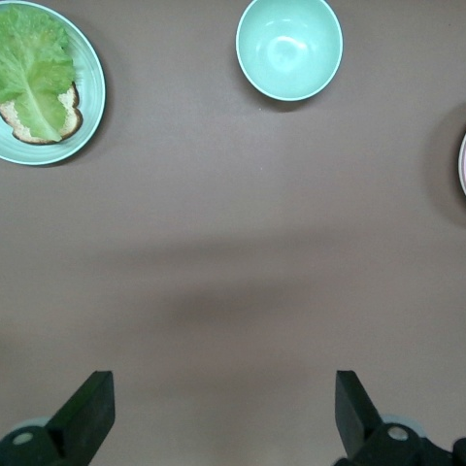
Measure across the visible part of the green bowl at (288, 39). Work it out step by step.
Real size ~ 13.4 cm
Edges: (237, 50), (342, 50)
Size in pixels = 342 - 237 = 105 px
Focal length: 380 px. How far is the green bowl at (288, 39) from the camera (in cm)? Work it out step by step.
Distance = focal length * real size / size in pixels = 380 * 13.4 / 105 = 48.5 cm
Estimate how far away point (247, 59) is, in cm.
49.2
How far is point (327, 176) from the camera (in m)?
0.554
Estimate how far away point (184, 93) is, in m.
0.519
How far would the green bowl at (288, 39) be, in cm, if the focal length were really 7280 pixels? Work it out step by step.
Distance = focal length * real size / size in pixels = 7280 * 13.4 / 105 = 929.1 cm
